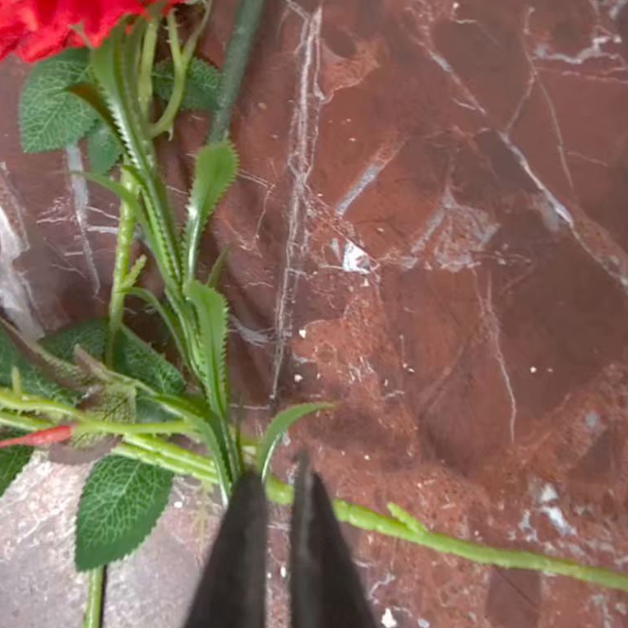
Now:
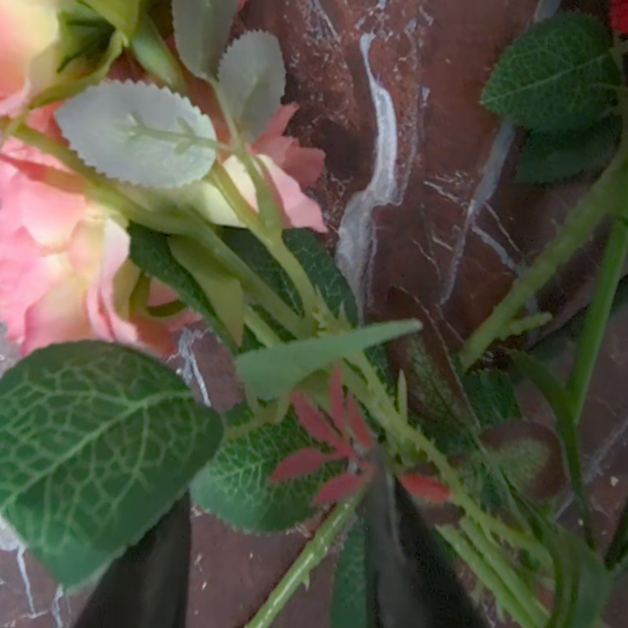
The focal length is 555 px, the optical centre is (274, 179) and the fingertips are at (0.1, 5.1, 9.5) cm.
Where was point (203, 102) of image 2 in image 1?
out of view
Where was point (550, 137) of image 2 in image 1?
[93, 137]
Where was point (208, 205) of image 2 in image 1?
out of view
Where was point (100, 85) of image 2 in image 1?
out of view
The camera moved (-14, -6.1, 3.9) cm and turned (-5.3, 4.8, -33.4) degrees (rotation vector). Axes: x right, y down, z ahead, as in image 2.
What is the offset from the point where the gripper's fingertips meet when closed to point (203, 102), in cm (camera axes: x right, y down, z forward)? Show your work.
Same point in image 1: out of view, so can't triangulate
Estimated depth ≈ 11.1 cm
Right of the camera = (x − centre x) × depth / focal length = (203 − 274) × 11.1 / 555 = -1.4 cm
Down from the camera = (y − centre y) × depth / focal length = (102 − 179) × 11.1 / 555 = -1.5 cm
From the fingertips = (right, down, depth) − fingertips = (-1.4, -1.5, 11.1) − (0.1, 5.1, 9.5) = (-1.5, -6.6, 1.6) cm
Between the fingers? no
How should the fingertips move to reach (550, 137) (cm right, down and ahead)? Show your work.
Same point in image 1: (93, 137)
Lens distortion: small
Without the rotation = (93, 137) rotated by (5.3, -4.8, 33.4) degrees = (110, -26)
Disparity in x = 110 − 550 = -440 px
Pixels from centre = 110 − 274 = -164 px
Depth = (focal length × move right − pixels from centre × move ahead) / disparity = (555 × (-14) − (-164) × 3.9) / (-440) = (-7770 − (-639.6)) / (-440) = -7130.4 / (-440) = 16.2 cm
Right of the camera = (x − centre x) × depth / focal length = (550 − 274) × 16.2 / 555 = 8.1 cm
Down from the camera = (y − centre y) × depth / focal length = (137 − 179) × 16.2 / 555 = -1.2 cm
From the fingertips = (right, down, depth) − fingertips = (8.1, -1.2, 16.2) − (0.1, 5.1, 9.5) = (8.0, -6.3, 6.7) cm
Between the fingers? no
